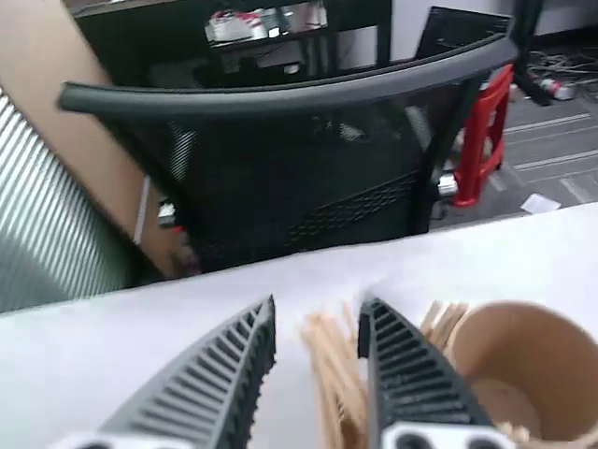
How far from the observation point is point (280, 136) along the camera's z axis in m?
0.506

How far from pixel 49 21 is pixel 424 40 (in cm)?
111.3

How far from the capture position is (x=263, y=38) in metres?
1.345

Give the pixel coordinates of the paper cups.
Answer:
[509,366]

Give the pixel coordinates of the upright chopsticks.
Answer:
[332,375]

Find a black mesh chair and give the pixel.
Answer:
(281, 159)

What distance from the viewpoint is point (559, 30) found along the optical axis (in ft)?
6.911

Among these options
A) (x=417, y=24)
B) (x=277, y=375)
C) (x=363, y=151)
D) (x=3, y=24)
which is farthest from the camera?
(x=417, y=24)

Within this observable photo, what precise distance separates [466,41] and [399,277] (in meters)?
1.163

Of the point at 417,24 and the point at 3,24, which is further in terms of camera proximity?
the point at 417,24

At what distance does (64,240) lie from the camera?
1.007 metres

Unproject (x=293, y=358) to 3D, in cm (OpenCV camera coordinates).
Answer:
(-0.4, 12.6, 40.1)

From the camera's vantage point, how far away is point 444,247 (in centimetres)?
47.3

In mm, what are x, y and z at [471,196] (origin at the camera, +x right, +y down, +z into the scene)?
(602, -102, 1472)

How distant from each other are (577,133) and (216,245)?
1637 mm

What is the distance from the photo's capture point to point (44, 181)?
965mm

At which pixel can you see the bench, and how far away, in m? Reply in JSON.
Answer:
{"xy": [113, 355], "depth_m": 0.426}

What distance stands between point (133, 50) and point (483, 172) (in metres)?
1.250

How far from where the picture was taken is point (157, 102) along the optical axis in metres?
0.413

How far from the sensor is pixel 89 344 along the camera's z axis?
17.22 inches
